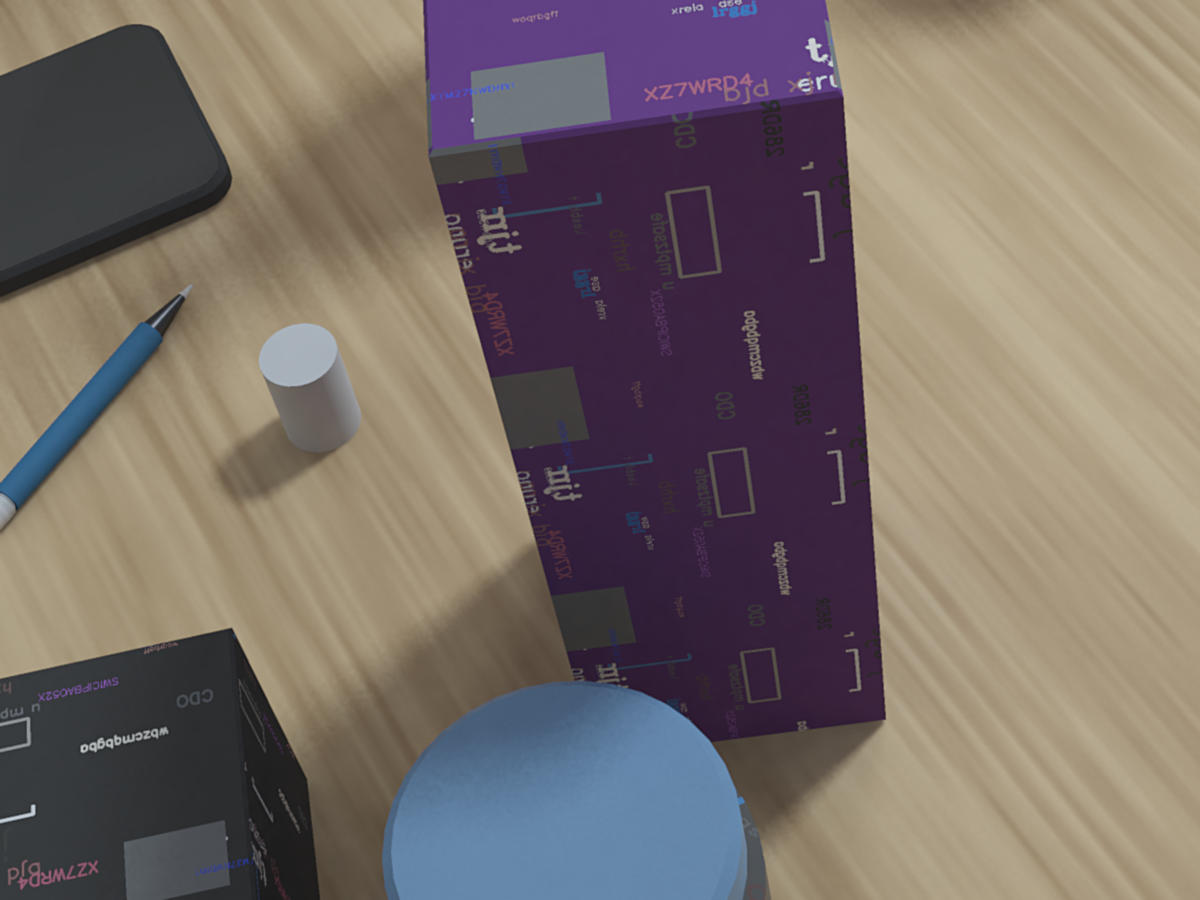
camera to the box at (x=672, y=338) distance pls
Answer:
39.9 cm
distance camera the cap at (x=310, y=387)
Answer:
55.5 cm
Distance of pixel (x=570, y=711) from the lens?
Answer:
41.3 cm
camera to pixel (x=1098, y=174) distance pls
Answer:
59.5 cm
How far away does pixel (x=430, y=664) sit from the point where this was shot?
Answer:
53.5 cm
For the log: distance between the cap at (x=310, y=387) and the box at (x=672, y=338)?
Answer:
17.6 cm
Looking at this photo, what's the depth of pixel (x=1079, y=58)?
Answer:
62.0 cm
